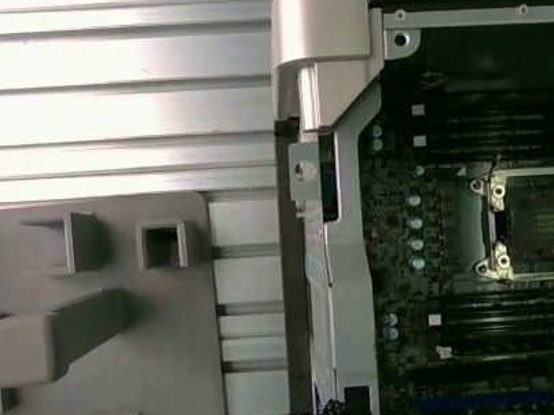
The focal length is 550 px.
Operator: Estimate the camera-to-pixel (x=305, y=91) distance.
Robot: 22.4 centimeters.
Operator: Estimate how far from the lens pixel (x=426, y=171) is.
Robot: 36.4 centimeters.
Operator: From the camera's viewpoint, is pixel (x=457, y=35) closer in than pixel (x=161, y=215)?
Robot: Yes.
